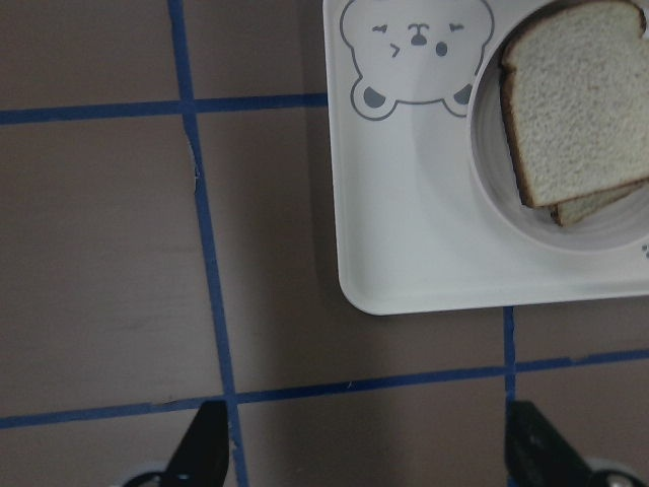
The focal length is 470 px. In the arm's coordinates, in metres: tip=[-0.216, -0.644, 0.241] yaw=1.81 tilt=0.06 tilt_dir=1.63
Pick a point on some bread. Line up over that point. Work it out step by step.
Bread: pixel (578, 122)
Where the gripper would land: (328, 280)
Error right in the picture ~ 0.191 m
Error up in the picture ~ 0.120 m
Picture right, in the arm's axes = (cos(yaw), sin(yaw)) = (cos(1.81), sin(1.81)) = (-0.237, 0.972)
Picture up, in the arm's axes = (-sin(yaw), cos(yaw)) = (-0.972, -0.237)
Move = error right * picture right + error up * picture up = 0.191 * (-0.237, 0.972) + 0.120 * (-0.972, -0.237) = (-0.162, 0.157) m
New position = tip + move = (-0.216, -0.644) + (-0.162, 0.157) = (-0.378, -0.487) m
Distance to move = sqrt((-0.162)**2 + 0.157**2) = 0.226 m
Lined up already (within 0.02 m)? 0.226 >= 0.02, so no
